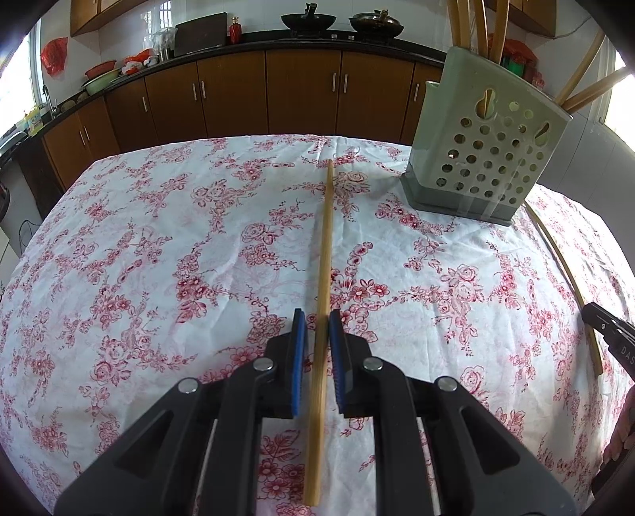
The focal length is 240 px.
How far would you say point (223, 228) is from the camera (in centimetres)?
17.5

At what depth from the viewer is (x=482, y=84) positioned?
10.3cm

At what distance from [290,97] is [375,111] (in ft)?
1.513

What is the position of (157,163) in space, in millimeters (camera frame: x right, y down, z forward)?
(-201, -122, 246)

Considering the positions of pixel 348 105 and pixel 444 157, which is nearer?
pixel 444 157

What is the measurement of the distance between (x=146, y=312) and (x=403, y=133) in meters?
1.458

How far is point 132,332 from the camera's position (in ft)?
0.381

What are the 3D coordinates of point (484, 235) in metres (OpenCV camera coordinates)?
(0.157, -0.022, 0.187)

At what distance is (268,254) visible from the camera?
16.1cm

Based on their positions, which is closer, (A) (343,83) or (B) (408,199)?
(B) (408,199)

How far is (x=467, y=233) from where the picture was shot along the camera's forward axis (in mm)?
187

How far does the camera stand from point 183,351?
0.114 meters

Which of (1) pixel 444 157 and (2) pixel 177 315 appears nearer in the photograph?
(2) pixel 177 315

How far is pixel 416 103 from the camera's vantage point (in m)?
1.054

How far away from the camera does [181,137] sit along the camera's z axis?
1.217 m

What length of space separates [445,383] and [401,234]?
0.431 ft

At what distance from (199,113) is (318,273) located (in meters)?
1.441

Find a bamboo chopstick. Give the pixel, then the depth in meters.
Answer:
(324, 286), 0.143 meters
